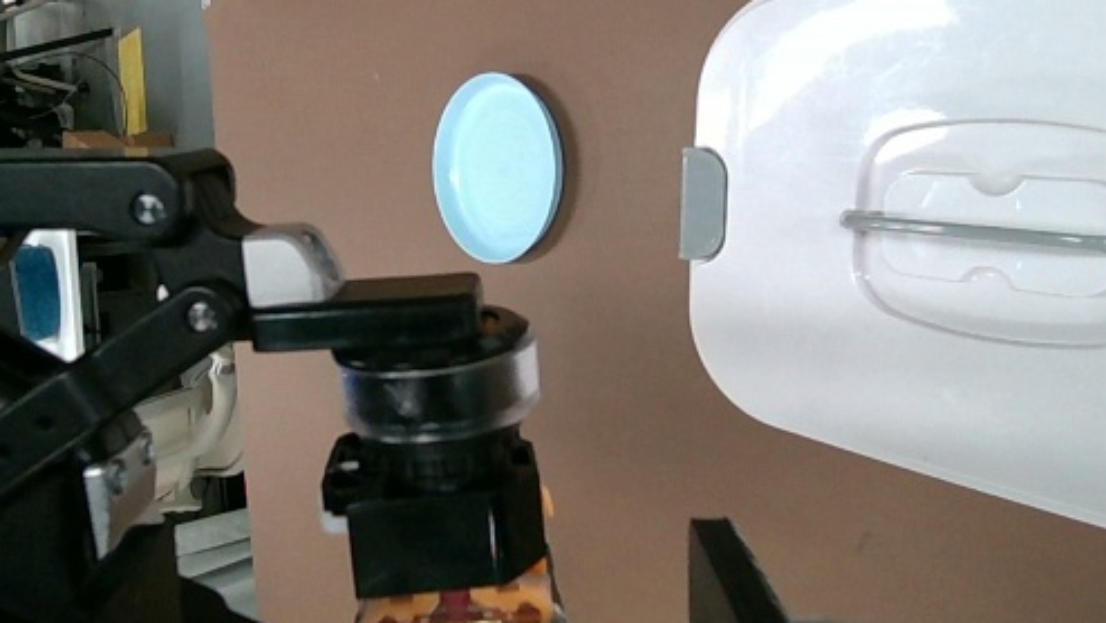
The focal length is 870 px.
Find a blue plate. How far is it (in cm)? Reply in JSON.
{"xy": [498, 166], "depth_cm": 85.0}
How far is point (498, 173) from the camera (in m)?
0.851
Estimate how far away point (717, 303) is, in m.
0.494
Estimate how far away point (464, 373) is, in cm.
15.6
